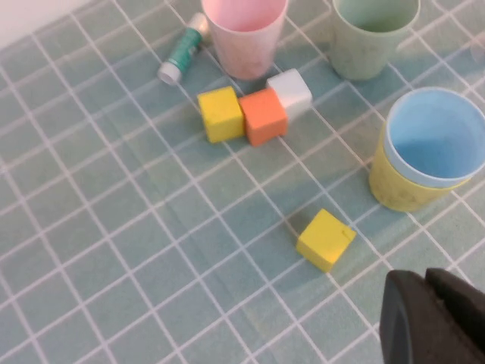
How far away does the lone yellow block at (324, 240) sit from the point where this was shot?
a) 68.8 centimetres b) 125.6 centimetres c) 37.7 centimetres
c) 37.7 centimetres
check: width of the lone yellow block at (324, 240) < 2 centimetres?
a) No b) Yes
a) No
